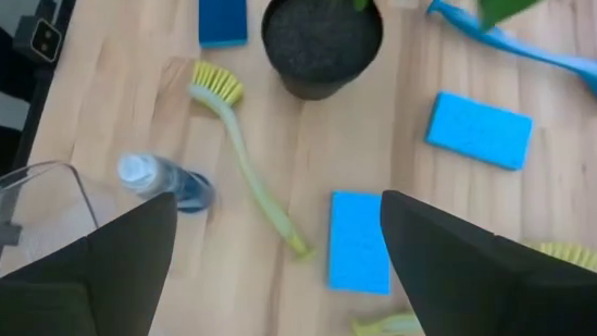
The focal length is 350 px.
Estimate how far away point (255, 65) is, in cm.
45.3
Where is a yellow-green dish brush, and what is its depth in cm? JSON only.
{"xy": [215, 88], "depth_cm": 42.0}
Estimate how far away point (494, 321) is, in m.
0.064
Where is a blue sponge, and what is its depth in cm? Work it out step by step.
Pixel: (480, 131)
Edges: (432, 116), (527, 145)
Apparent span = √((527 - 432)² + (145 - 116)²) = 99 px
Physical span ≈ 10.6 cm
Depth = focal length × physical span / apparent span = 350 × 10.6 / 99 = 37.5 cm
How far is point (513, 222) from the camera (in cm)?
38.5
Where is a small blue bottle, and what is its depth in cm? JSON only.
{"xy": [150, 175], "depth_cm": 26.5}
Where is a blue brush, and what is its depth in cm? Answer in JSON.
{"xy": [583, 66], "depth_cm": 39.9}
